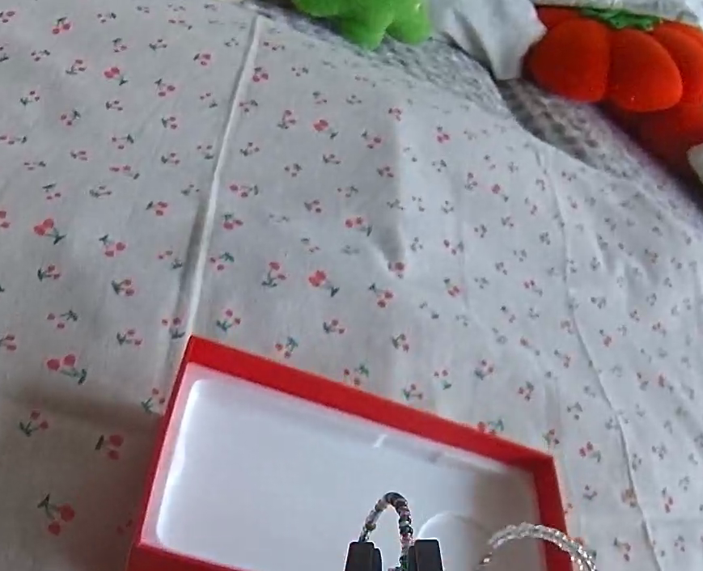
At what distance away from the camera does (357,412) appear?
9.87 inches

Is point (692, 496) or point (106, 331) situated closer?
point (106, 331)

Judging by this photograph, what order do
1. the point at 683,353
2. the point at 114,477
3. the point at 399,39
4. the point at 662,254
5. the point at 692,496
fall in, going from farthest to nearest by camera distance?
the point at 399,39 → the point at 662,254 → the point at 683,353 → the point at 692,496 → the point at 114,477

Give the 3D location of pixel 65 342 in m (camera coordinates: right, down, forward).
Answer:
(-0.135, 0.022, 0.254)

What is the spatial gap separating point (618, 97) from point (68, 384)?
2.701 feet

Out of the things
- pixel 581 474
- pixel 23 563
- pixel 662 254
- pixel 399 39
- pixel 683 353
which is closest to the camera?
pixel 23 563

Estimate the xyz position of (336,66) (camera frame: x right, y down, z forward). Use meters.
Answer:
(-0.015, -0.188, 0.480)

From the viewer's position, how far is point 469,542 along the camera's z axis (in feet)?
0.786

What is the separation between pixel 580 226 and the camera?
0.530m

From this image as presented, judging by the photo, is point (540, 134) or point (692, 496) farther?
point (540, 134)

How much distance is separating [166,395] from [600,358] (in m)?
0.335

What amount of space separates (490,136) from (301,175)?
21.3 cm

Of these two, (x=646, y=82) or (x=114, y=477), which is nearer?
(x=114, y=477)

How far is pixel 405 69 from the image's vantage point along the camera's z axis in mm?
620

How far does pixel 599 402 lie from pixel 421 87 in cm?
32.2

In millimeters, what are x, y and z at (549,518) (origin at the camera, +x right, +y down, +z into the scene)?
(93, 107, 250)

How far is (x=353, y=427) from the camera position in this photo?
9.83 inches

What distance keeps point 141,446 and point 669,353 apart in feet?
1.507

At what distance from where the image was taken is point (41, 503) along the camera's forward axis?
0.200m

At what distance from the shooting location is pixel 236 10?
1.570ft

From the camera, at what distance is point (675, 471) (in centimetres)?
38.0

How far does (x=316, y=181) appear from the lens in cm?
41.4

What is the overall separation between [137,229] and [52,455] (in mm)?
144
